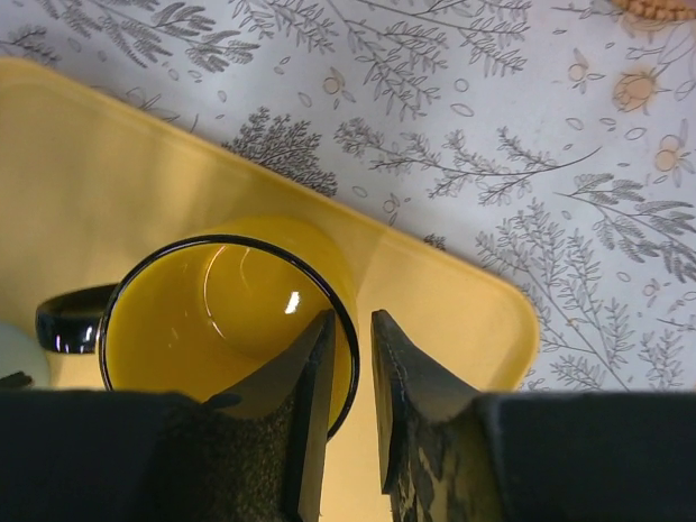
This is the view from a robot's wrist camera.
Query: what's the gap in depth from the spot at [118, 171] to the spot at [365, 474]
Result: Looks like 3.5 centimeters.
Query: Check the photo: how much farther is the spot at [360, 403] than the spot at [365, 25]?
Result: 3.8 centimeters more distance.
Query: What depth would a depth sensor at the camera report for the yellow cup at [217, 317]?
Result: Close to 22.4 centimeters.
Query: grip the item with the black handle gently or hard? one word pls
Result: gently
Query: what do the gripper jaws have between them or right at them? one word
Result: mug
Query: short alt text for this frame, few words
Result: Gripper at a yellow mug on a tray
